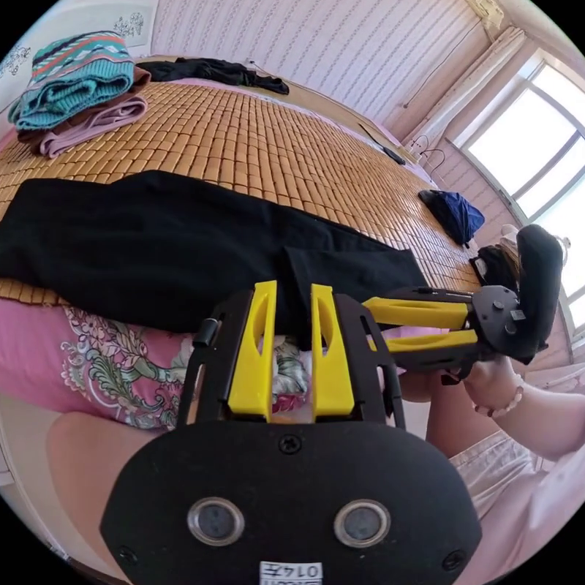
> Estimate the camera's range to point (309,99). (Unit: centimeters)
Approximately 97.3 centimetres
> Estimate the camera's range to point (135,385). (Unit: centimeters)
Approximately 15.5 centimetres
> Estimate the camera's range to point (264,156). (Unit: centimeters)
Approximately 39.8 centimetres
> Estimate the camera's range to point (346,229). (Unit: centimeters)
Approximately 36.9 centimetres
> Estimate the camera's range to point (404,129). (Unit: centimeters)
Approximately 163.3 centimetres
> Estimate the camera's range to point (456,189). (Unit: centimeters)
Approximately 140.7 centimetres
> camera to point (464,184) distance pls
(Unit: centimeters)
Approximately 134.6 centimetres
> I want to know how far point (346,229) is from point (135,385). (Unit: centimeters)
Approximately 39.3 centimetres
